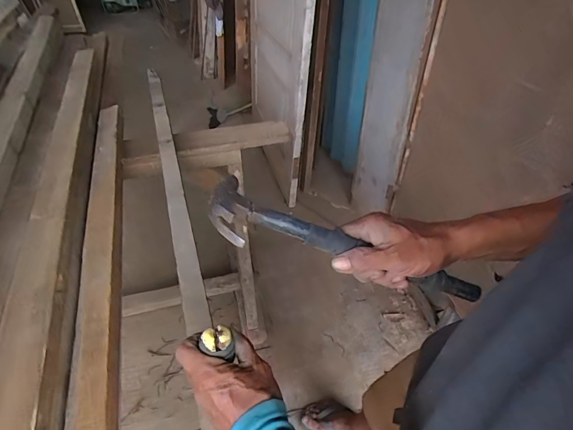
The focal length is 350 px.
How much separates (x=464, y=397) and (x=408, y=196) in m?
1.222

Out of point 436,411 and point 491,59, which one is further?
point 491,59

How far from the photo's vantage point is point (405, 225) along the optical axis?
1.219 feet

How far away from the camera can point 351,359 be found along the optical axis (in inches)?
51.24

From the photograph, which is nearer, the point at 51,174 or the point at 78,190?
the point at 78,190

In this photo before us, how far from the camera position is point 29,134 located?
2.717 feet

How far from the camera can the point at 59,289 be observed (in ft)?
1.718

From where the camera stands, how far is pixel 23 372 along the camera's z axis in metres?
0.416

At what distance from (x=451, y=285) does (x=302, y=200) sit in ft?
5.307

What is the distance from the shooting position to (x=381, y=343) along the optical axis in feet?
4.386

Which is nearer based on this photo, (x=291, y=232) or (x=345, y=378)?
(x=291, y=232)

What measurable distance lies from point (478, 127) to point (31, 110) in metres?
1.132

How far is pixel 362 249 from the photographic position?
37.3 centimetres

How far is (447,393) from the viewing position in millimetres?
311

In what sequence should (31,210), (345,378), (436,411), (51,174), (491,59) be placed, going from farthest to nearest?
(345,378)
(491,59)
(51,174)
(31,210)
(436,411)

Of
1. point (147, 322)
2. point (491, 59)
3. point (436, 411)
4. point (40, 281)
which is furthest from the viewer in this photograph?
point (147, 322)

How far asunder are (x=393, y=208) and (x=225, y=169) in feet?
2.430

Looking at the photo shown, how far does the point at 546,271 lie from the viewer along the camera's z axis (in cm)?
22.2

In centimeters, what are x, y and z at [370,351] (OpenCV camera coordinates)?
(31.3, 51.2, 131.9)

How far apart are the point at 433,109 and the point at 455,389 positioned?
1.065 m

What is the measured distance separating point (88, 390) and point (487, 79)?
1331mm

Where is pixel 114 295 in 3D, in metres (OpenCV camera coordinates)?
(-0.259, 0.122, 0.533)

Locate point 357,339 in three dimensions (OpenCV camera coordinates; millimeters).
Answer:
(273, 481, 1360)
